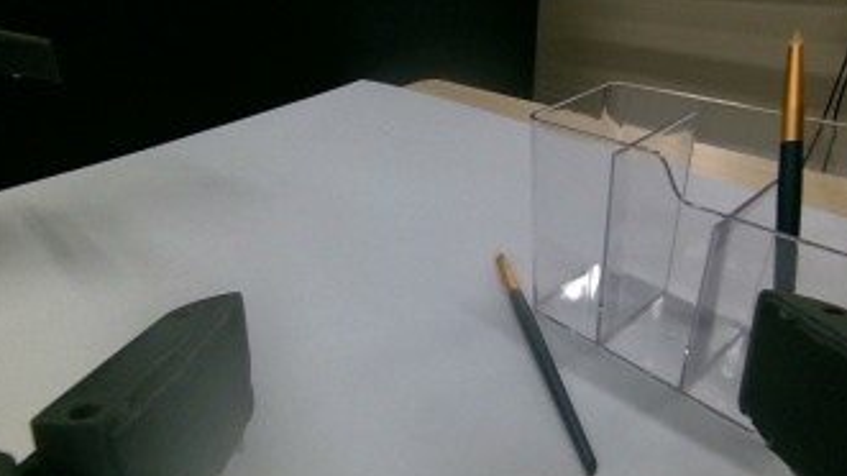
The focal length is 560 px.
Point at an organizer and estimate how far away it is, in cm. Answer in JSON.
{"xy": [658, 239], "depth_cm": 20.5}
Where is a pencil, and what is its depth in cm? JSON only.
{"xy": [523, 310], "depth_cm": 27.8}
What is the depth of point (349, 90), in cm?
62.4
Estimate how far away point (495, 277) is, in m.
0.314
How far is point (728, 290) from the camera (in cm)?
19.3
